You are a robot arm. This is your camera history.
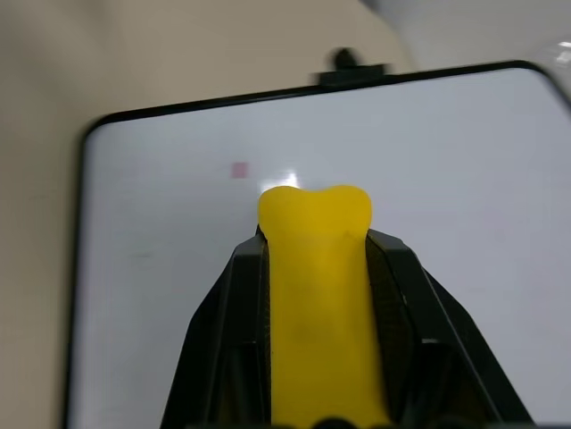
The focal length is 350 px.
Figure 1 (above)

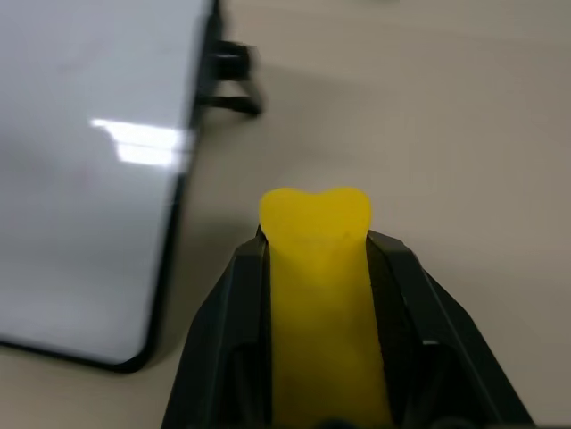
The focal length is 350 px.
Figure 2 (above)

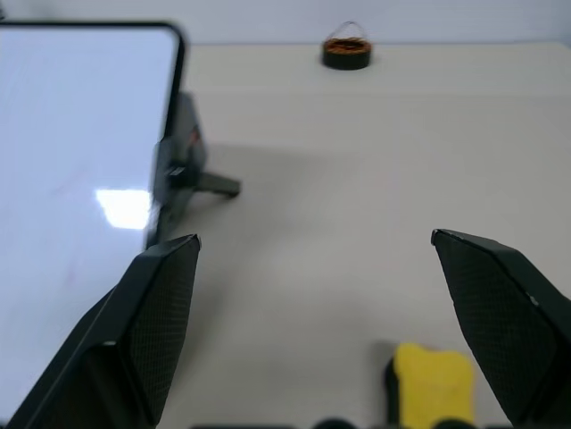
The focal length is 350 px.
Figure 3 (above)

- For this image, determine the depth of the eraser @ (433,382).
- 165 millimeters
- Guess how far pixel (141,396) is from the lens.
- 64 millimeters
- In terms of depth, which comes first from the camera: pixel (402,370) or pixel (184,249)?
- pixel (184,249)
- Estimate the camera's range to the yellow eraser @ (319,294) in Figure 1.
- 86 millimeters
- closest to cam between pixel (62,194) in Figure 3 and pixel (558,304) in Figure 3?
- pixel (558,304) in Figure 3
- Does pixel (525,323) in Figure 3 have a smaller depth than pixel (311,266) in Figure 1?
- yes
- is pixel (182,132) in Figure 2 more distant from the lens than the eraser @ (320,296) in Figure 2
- yes
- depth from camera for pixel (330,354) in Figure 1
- 77 millimeters
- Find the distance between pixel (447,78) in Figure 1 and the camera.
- 150 millimeters
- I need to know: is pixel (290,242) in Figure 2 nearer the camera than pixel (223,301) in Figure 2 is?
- no
